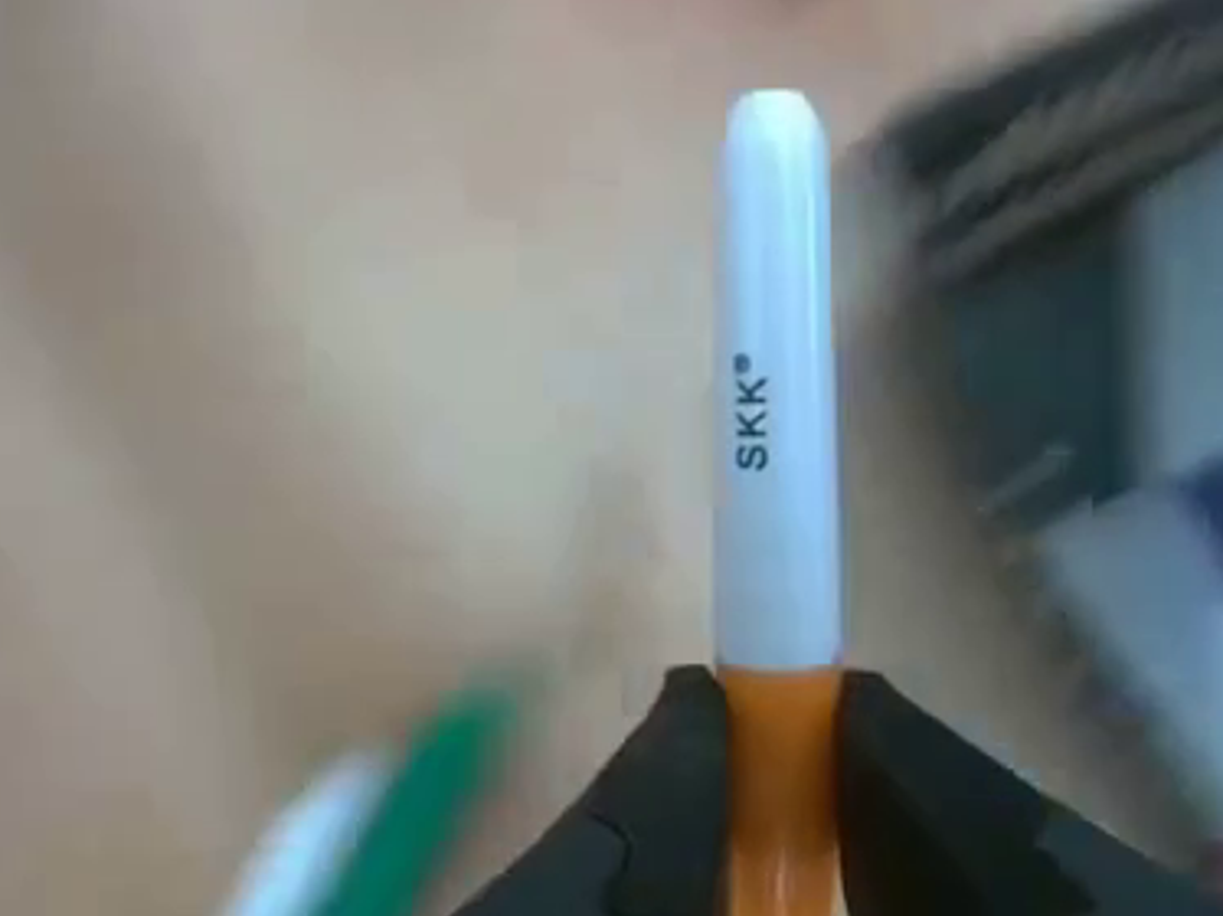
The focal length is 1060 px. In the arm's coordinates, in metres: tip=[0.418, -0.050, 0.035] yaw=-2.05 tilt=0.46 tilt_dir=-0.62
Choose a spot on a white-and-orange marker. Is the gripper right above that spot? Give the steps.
White-and-orange marker: at (770, 505)
Spot straight below the gripper: (782, 709)
Error right in the image ≈ -0.003 m
Error up in the image ≈ 0.020 m
Image right, in the arm's axes = (cos(yaw), sin(yaw)) = (cos(-2.05), sin(-2.05)) = (-0.461, -0.887)
Image up, in the arm's axes = (-sin(yaw), cos(yaw)) = (0.887, -0.461)
Move = error right * image right + error up * image up = -0.003 * (-0.461, -0.887) + 0.020 * (0.887, -0.461) = (0.019, -0.007) m
Target = tip + move = (0.418, -0.050) + (0.019, -0.007) = (0.437, -0.057) m
Distance to move = sqrt(0.019^2 + (-0.007)^2) = 0.02025 m
Lined up (within 0.02 m)? 0.02025 >= 0.02, so no
